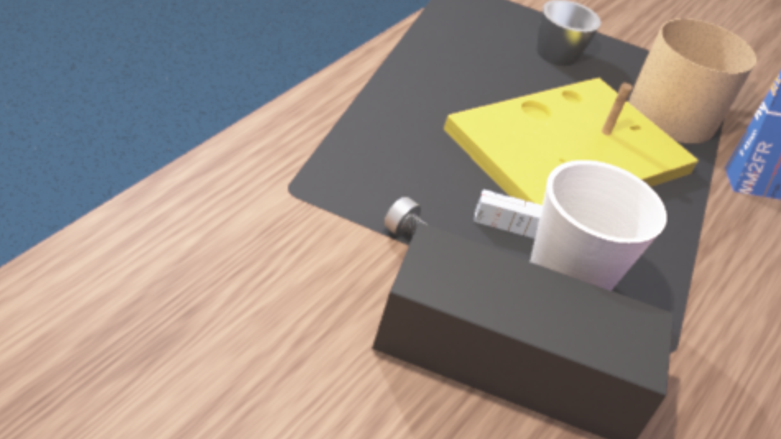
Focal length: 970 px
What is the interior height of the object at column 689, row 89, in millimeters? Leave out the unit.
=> 81
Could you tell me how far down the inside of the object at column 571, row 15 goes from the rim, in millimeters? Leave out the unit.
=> 47
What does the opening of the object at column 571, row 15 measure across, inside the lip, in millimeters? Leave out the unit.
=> 52
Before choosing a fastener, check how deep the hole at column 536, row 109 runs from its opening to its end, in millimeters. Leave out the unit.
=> 7
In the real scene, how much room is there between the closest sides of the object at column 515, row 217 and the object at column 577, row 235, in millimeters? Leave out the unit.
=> 13
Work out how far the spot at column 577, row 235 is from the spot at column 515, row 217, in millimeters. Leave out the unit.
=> 108
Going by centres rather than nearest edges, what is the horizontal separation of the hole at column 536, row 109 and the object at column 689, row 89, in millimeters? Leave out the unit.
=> 164
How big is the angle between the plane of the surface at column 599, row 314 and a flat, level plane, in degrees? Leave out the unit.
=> 0
